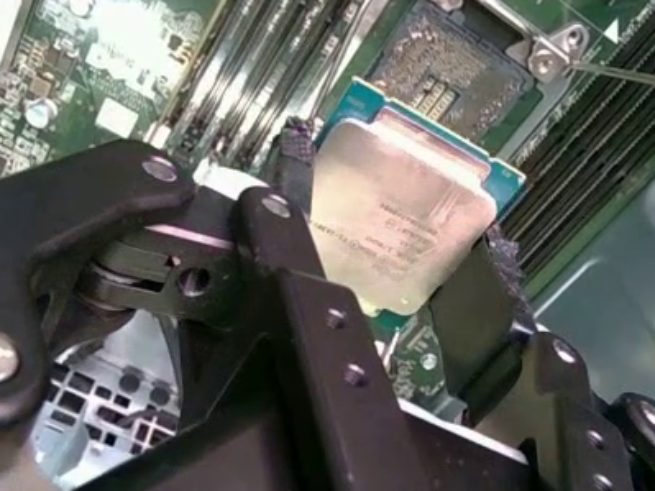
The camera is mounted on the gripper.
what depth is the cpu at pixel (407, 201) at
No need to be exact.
About 14 centimeters

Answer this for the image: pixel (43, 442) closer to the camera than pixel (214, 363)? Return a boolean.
False

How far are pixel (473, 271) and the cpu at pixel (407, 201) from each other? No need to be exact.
About 2 centimeters

